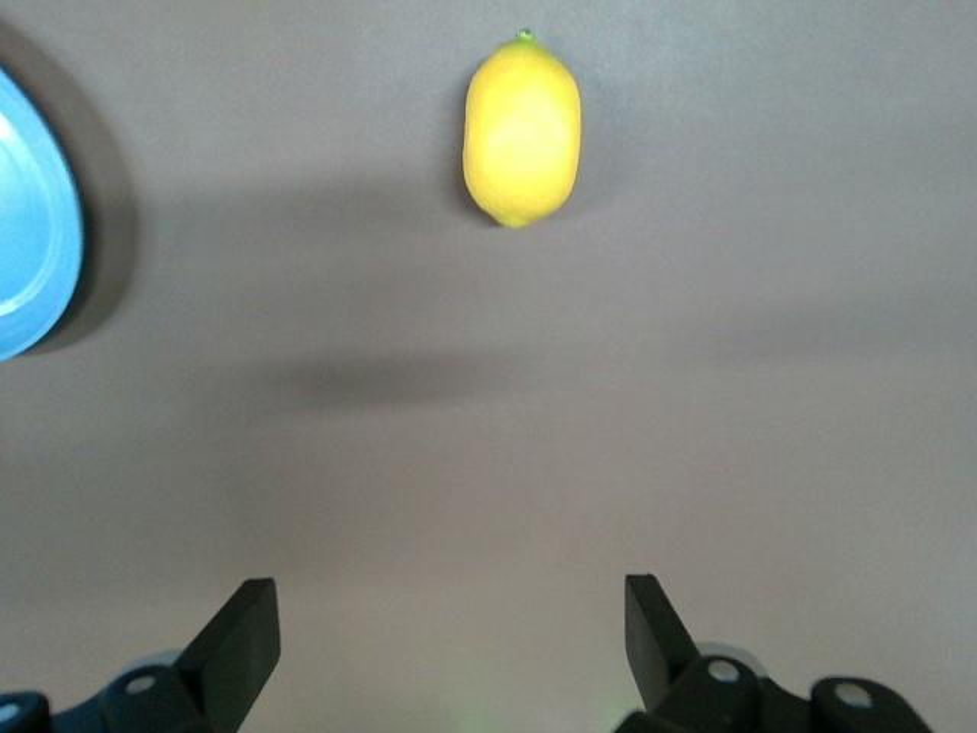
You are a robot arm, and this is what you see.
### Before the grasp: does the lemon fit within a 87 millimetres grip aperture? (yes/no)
yes

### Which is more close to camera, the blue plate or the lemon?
the lemon

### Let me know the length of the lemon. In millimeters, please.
97 millimetres

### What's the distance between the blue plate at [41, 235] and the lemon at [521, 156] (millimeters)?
272 millimetres

